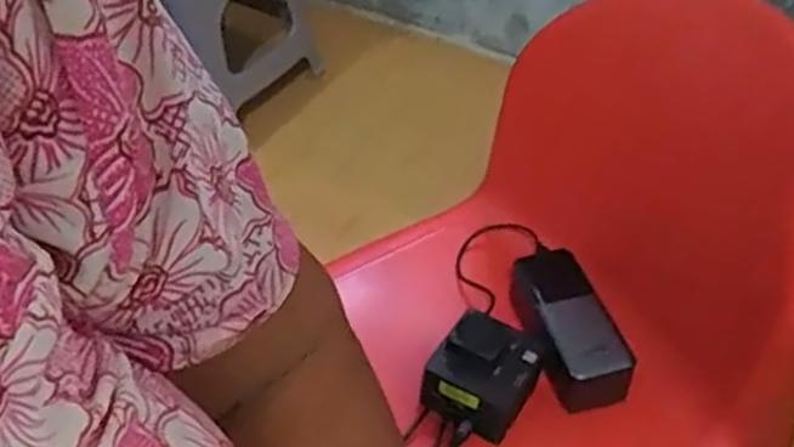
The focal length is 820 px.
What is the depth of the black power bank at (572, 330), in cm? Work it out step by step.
Edges: (537, 248), (613, 404)
Physical span ≈ 14.1 cm
Apparent span = √((613 − 537)² + (404 − 248)²) = 174 px
Depth = focal length × physical span ÷ apparent span = 820 × 14.1 ÷ 174 = 66.4 cm
